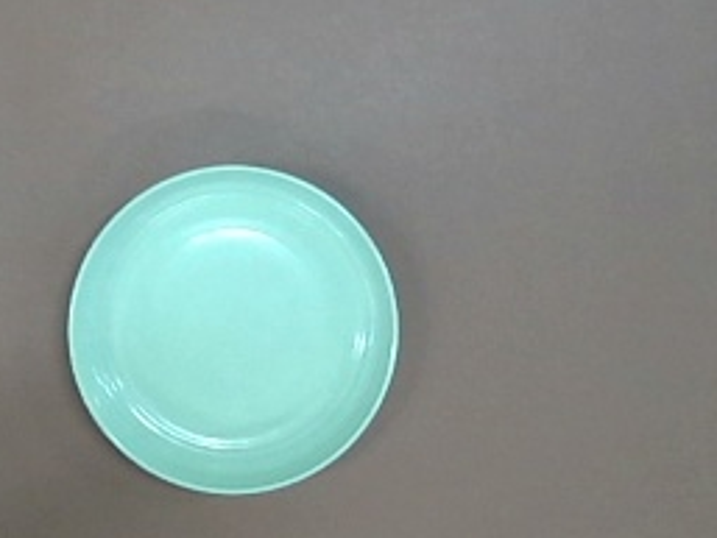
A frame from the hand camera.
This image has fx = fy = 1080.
Input: Estimate the mint green plate's real width, not how big it looks in the image. In metres, please.
Output: ~0.197m.
Input: What is the distance between the camera and the mint green plate, in metres?
Output: ~0.670m.
